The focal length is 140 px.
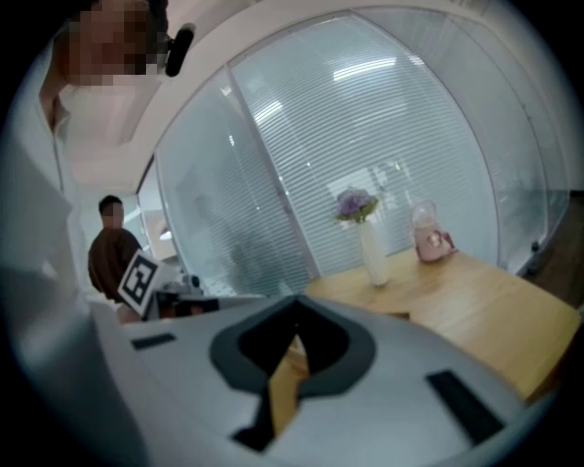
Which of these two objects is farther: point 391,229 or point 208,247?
point 208,247

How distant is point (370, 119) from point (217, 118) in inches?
36.28

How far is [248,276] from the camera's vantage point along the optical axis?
80.4 centimetres

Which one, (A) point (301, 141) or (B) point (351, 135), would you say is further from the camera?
(A) point (301, 141)

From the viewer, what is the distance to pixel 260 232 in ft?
2.38

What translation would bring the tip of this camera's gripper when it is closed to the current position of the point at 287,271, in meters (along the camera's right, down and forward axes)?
(-0.032, 0.164, 0.610)

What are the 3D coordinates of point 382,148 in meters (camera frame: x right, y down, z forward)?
(0.384, -0.364, 0.489)

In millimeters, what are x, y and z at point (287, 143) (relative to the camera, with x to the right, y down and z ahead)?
(-36, -430, 608)

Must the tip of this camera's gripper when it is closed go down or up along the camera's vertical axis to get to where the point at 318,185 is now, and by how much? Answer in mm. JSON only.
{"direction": "up", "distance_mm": 260}

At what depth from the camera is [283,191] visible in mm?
642

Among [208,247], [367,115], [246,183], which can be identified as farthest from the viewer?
[208,247]

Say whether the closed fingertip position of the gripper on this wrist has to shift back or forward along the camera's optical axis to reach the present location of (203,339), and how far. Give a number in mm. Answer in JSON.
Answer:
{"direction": "back", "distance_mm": 66}

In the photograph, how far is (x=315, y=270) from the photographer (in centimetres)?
64.5

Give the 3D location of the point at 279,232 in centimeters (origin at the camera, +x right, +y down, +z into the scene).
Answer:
(-7.9, 0.6, 69.2)

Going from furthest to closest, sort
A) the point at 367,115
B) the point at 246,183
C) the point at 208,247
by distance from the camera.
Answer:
1. the point at 208,247
2. the point at 246,183
3. the point at 367,115

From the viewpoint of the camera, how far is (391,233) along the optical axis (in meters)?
0.54

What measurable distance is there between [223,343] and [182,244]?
1.32m

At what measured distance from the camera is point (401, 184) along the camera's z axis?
49.4 centimetres

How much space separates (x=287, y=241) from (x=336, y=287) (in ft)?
1.05

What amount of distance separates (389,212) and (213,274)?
115.1 centimetres

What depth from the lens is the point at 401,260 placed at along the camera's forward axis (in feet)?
1.52

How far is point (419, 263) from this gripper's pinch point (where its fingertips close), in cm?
52.6

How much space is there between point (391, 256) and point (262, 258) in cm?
65.4

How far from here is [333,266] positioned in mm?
641

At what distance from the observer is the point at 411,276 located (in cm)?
33.9

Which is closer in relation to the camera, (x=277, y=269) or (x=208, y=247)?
(x=277, y=269)

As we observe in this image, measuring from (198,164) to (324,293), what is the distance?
3.607ft
